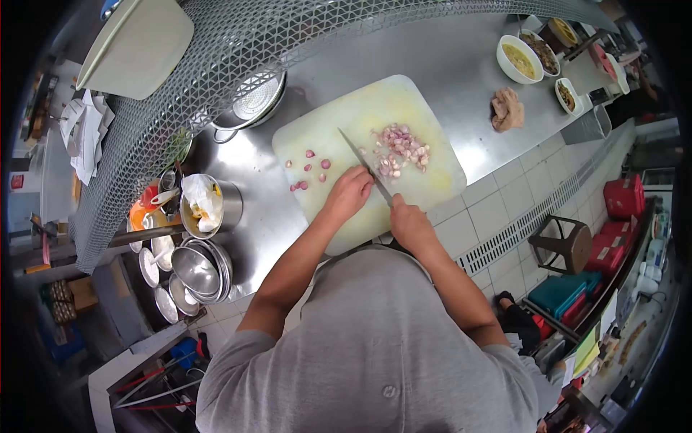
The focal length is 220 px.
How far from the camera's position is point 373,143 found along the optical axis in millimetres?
492

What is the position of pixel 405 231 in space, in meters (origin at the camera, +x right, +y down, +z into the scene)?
(0.099, 0.031, 0.394)

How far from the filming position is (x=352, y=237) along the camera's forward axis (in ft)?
1.65

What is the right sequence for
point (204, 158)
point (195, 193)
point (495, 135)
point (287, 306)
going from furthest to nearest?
point (204, 158), point (495, 135), point (195, 193), point (287, 306)

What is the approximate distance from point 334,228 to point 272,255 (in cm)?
22.4

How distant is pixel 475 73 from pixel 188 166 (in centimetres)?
93.2

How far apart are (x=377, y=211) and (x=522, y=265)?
5.025 feet

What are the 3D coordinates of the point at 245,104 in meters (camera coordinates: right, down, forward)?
(-0.279, -0.290, 0.493)

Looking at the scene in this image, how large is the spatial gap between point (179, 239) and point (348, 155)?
1.950 ft

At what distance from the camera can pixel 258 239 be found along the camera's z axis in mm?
554

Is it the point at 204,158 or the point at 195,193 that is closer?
the point at 195,193

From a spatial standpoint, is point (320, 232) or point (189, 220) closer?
point (320, 232)

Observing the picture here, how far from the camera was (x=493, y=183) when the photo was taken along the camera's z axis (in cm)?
128.6

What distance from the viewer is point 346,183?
422mm

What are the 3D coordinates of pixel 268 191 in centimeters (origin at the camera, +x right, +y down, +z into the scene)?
(-21.1, -5.8, 54.5)

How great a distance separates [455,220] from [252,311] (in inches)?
51.41

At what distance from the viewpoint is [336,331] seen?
9.07 inches

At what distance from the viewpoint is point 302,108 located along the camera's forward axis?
0.54 m

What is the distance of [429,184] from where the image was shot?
484mm

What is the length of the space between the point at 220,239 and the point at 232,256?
62 mm

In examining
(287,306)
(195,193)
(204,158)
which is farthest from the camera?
(204,158)

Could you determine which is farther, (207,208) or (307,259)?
(207,208)

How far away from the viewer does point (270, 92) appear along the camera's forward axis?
19.20 inches
